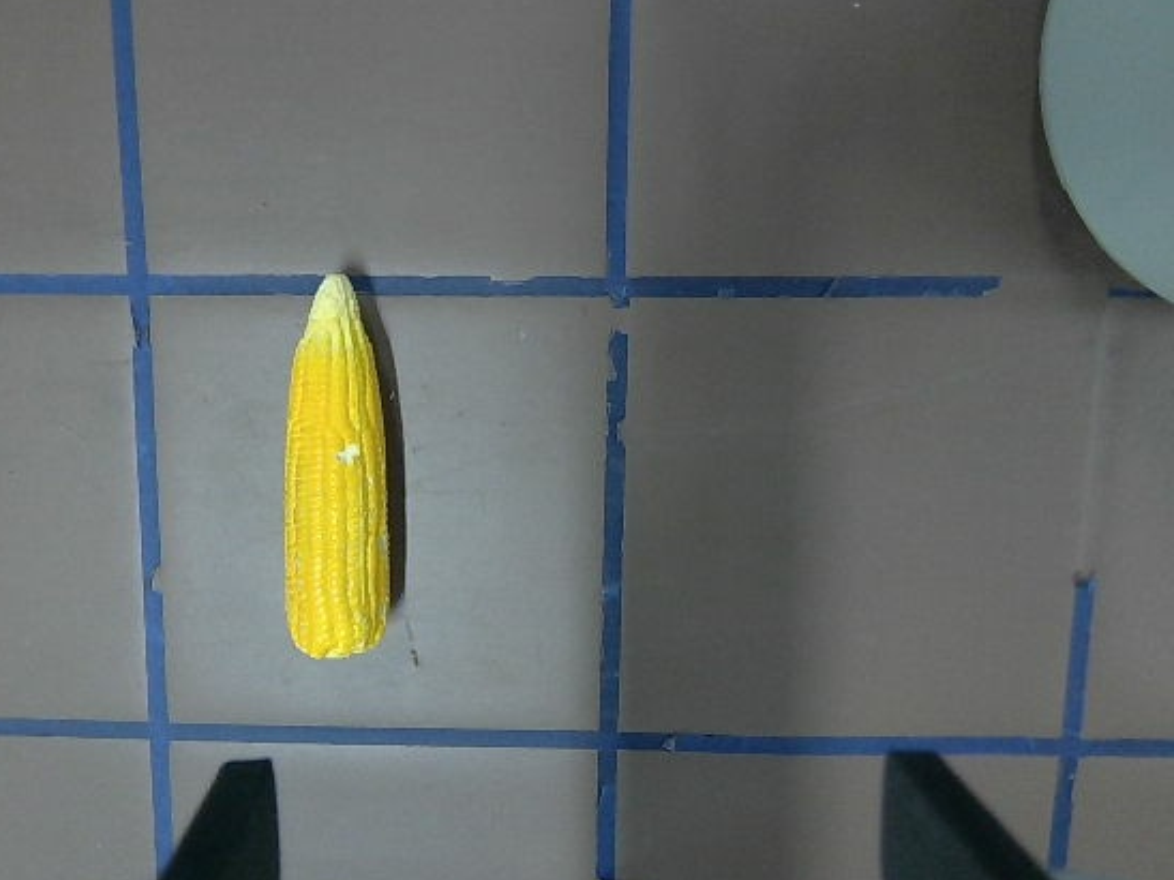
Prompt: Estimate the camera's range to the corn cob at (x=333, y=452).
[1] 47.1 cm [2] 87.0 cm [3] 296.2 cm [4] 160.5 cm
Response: 1

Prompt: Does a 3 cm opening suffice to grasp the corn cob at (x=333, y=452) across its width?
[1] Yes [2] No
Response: 2

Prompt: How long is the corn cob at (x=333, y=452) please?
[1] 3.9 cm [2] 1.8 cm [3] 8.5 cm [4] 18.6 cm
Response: 4

